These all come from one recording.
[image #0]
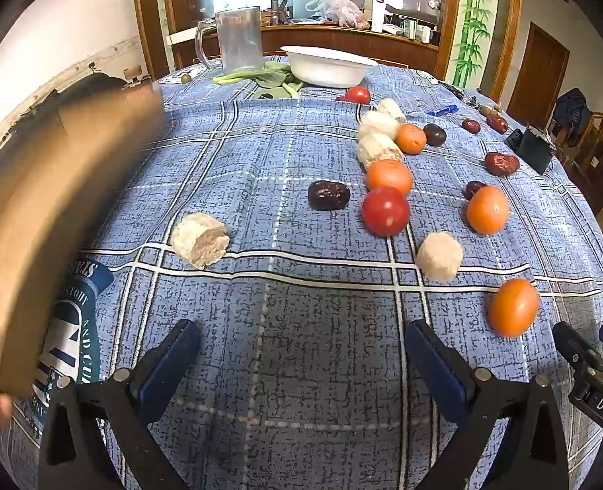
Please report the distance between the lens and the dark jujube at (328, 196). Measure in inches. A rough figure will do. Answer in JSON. {"answer_in": 6}
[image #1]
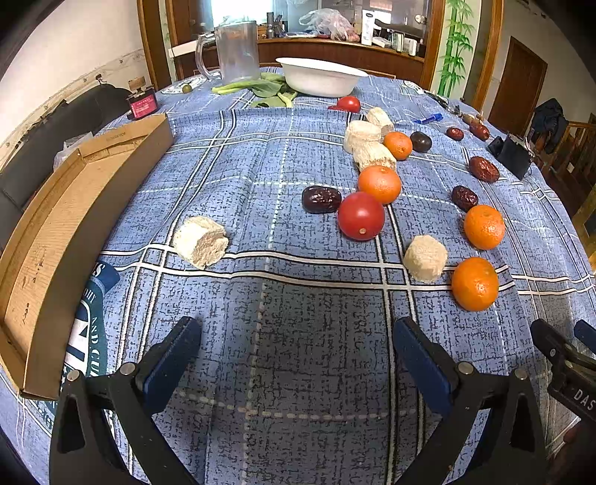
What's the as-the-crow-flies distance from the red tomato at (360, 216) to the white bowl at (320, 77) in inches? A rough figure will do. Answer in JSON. {"answer_in": 11}
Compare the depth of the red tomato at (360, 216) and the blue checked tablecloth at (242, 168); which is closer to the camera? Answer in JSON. {"answer": "red tomato"}
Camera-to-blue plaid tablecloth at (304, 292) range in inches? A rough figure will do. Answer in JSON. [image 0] {"answer_in": 5}
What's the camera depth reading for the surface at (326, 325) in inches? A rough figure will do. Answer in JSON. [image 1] {"answer_in": 4}
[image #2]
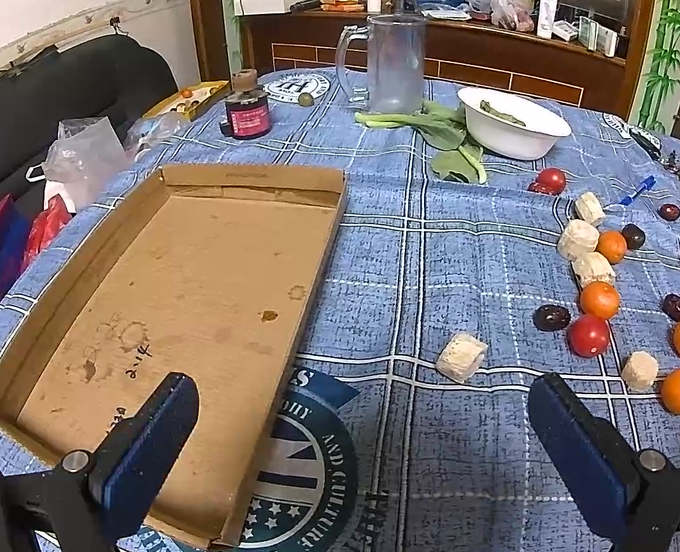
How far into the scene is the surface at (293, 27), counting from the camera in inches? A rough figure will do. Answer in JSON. {"answer_in": 41}
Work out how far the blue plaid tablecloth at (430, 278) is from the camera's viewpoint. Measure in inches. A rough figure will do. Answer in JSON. {"answer_in": 12}
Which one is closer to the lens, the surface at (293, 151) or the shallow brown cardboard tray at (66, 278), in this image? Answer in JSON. {"answer": "shallow brown cardboard tray at (66, 278)"}
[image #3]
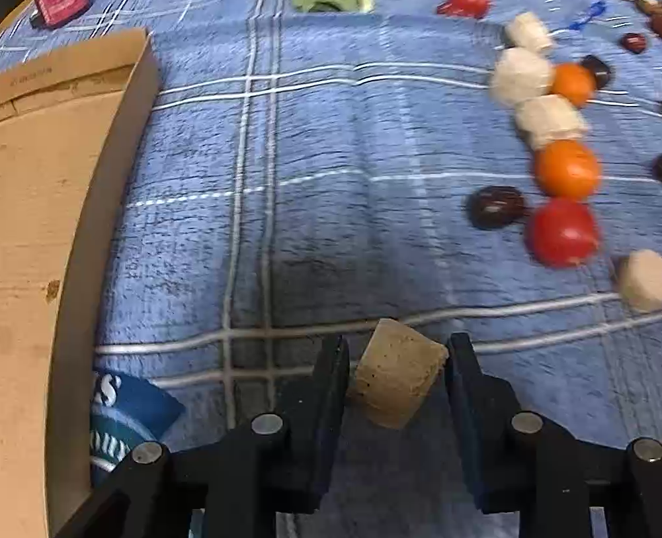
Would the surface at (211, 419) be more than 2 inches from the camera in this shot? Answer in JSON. {"answer": true}
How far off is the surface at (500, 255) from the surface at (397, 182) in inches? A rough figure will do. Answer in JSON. {"answer_in": 2}
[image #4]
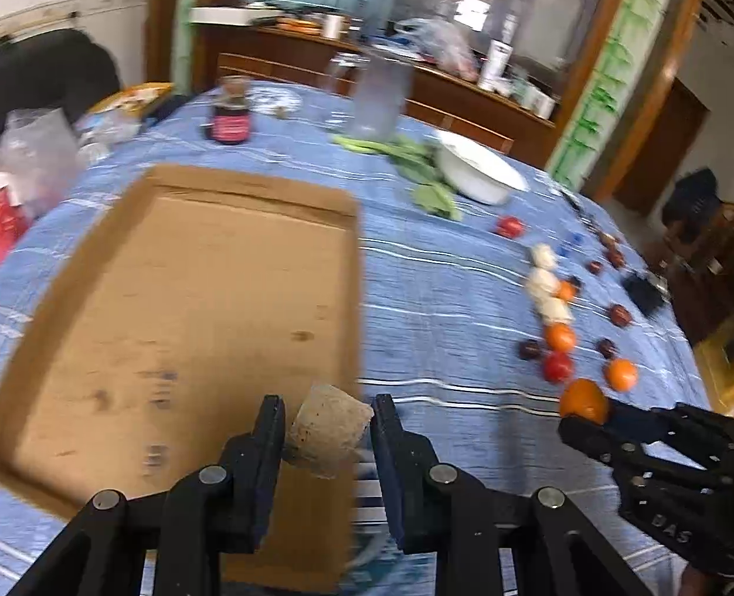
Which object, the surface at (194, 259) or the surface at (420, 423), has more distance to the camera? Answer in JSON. {"answer": "surface at (194, 259)"}
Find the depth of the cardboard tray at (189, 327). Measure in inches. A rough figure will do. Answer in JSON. {"answer_in": 9}
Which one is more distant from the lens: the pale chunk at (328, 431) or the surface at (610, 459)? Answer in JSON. {"answer": "surface at (610, 459)"}
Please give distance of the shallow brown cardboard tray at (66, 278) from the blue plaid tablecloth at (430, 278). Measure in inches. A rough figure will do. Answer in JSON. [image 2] {"answer_in": 12}
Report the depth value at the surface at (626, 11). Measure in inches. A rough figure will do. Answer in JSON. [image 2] {"answer_in": 26}
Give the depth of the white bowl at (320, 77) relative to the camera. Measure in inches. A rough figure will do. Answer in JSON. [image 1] {"answer_in": 10}
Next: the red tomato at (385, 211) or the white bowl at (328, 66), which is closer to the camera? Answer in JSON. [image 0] {"answer": "red tomato"}
